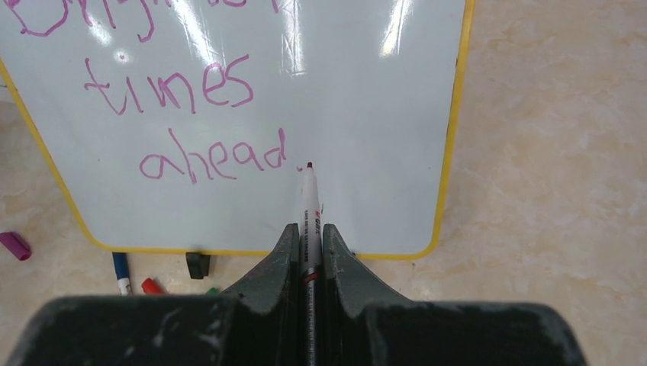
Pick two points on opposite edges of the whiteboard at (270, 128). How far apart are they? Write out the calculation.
Actual size ~ 33.8 cm
Opposite edges: (32, 128), (447, 128)
Apparent size = 447 - 32 = 415 px
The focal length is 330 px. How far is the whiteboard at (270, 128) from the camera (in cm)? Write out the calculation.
Depth = focal length * actual size / apparent size = 330 * 33.8 / 415 = 26.9 cm
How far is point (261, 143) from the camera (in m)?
0.265
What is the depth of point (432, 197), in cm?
27.8
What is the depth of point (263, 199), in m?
0.291
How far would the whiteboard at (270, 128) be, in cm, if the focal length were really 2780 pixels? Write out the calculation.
Depth = focal length * actual size / apparent size = 2780 * 33.8 / 415 = 226.4 cm
